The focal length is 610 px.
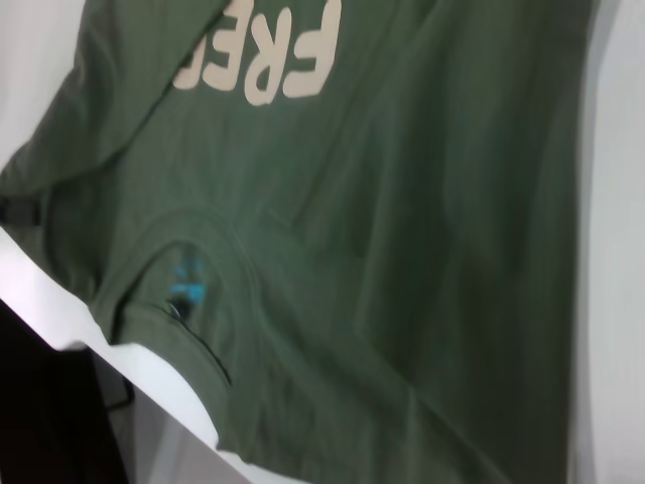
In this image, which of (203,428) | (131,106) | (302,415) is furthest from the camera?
(131,106)

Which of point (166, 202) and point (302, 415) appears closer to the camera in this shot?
point (302, 415)

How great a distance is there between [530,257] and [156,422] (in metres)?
0.687

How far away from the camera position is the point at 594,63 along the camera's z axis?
0.202 metres

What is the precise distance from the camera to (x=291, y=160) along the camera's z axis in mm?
304

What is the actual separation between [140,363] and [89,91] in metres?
0.200

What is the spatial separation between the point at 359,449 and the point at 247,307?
10.0cm

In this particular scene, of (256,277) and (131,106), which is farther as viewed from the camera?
(131,106)

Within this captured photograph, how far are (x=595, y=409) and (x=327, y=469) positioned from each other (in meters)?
0.125

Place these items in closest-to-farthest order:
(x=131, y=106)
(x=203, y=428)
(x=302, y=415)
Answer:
(x=302, y=415)
(x=203, y=428)
(x=131, y=106)

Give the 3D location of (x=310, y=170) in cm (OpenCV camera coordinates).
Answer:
(-0.8, -3.5, 29.3)

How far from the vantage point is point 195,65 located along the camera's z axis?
1.247 feet

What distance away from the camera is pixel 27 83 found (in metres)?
0.626

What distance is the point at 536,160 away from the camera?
21.2 centimetres

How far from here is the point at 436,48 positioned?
239 millimetres

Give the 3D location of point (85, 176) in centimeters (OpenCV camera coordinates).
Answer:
(-18.2, -5.1, 46.2)

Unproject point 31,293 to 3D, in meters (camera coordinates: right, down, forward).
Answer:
(-0.270, 0.045, 0.561)

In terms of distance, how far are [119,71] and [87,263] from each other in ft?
0.463

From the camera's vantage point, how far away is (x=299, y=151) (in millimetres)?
300

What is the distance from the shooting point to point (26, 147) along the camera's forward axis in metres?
0.451

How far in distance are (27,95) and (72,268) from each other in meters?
0.273

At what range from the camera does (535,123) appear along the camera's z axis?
0.211m

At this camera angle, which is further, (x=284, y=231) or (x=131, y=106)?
(x=131, y=106)
